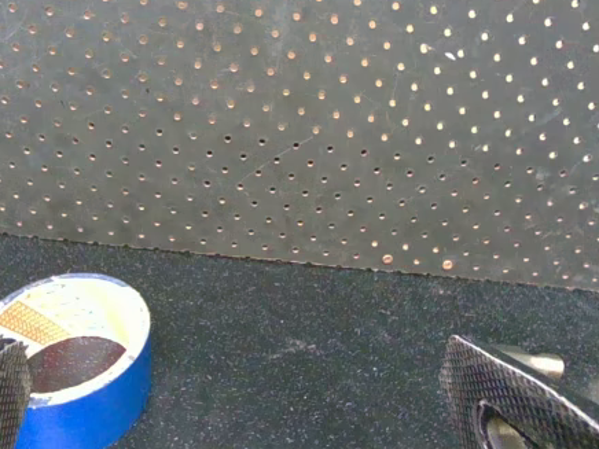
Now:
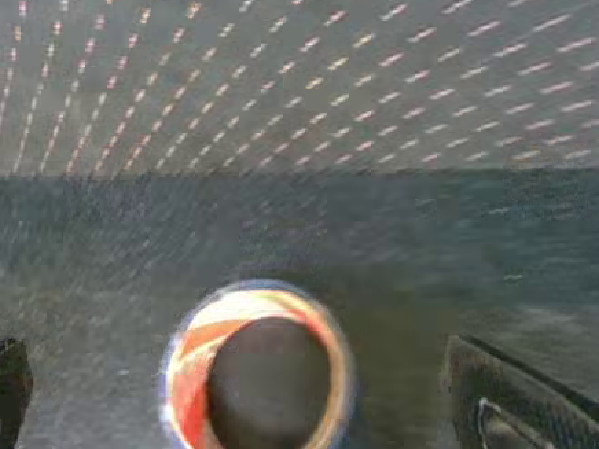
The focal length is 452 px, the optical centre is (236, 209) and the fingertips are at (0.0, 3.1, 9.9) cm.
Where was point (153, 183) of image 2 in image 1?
[7, 241]
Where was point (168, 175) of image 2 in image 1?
[23, 236]
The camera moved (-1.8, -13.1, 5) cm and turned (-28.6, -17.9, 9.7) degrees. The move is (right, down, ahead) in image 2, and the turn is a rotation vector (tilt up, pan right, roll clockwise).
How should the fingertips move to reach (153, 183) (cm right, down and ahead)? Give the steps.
Same point in image 1: (7, 241)
Lens distortion: small
Without the rotation = (7, 241) rotated by (28.6, 17.9, -9.7) degrees = (145, 38)
Shift in y = 38 - 183 = -145 px
Pixels from centre = 38 - 209 = -171 px
Depth = (focal length * move down - pixels from centre * move ahead) / shift = (452 * (-13.1) - (-171) * 5) / (-145) = (-5921.2 - (-855)) / (-145) = -5066.2 / (-145) = 34.9 cm
Right of the camera = (x - centre x) * depth / focal length = (153 - 236) * 34.9 / 452 = -6.4 cm
Down from the camera = (y - centre y) * depth / focal length = (183 - 209) * 34.9 / 452 = -2.0 cm
From the fingertips = (right, down, depth) - fingertips = (-6.4, -2.0, 34.9) - (0.0, 3.1, 9.9) = (-6.4, -5.1, 25.0) cm
Between the fingers? no
